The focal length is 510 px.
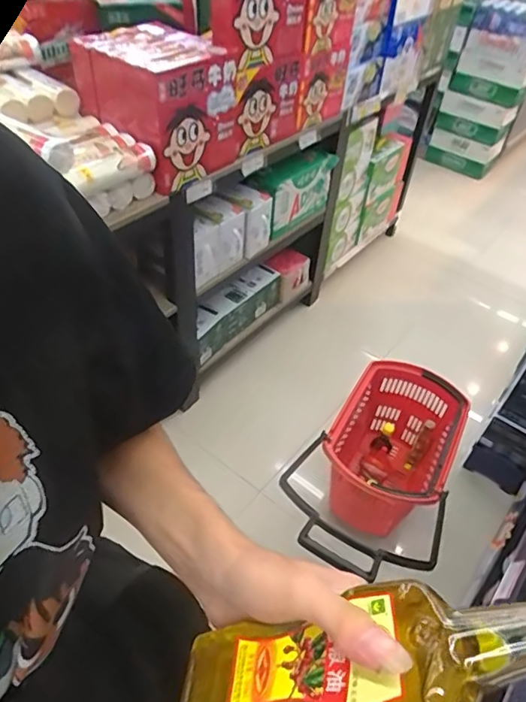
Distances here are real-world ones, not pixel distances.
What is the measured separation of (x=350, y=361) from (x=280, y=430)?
387 millimetres

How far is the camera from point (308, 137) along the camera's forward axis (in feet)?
4.704

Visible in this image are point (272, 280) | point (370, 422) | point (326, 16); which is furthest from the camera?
point (272, 280)

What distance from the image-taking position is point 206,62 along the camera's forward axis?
41.95 inches

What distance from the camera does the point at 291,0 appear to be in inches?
44.73

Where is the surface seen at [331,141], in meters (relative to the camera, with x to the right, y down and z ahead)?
(0.213, -0.648, 1.566)

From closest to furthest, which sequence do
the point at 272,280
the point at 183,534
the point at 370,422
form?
the point at 183,534 < the point at 370,422 < the point at 272,280

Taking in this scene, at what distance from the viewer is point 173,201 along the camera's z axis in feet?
3.939

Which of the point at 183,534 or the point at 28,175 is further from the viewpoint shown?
the point at 183,534

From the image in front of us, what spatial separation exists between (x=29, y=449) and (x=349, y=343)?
181.4 cm

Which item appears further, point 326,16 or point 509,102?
point 509,102

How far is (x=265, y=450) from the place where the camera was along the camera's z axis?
193.8cm

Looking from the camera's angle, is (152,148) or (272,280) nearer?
(152,148)

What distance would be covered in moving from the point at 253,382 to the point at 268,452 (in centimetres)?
28.5

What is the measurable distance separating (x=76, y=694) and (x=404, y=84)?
1.880 m

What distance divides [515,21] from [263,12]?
1635 millimetres

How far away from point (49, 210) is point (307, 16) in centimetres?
120.9

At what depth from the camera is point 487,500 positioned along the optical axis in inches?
62.29

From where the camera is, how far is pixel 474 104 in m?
2.467

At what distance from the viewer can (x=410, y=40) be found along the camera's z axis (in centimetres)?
158.8

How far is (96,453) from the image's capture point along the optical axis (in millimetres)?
335

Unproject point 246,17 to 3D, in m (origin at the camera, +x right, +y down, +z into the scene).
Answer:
(-0.036, -0.712, 1.080)

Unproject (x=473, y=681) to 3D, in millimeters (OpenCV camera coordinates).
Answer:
(94, 147, 225)
